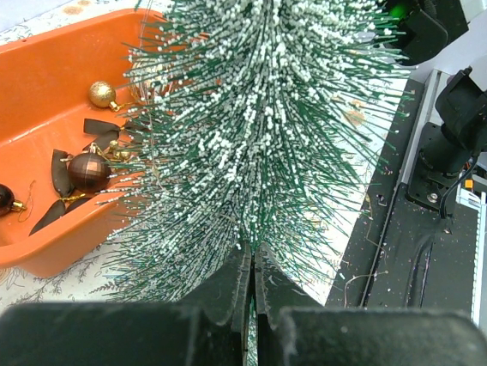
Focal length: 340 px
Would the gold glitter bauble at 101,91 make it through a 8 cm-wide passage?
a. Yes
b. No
a
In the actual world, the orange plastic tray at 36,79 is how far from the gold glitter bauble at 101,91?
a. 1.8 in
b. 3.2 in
b
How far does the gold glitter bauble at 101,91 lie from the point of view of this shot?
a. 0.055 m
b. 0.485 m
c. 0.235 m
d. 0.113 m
b
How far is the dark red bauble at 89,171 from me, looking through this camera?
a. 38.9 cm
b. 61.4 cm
a
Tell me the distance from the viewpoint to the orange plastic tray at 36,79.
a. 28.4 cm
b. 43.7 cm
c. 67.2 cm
b
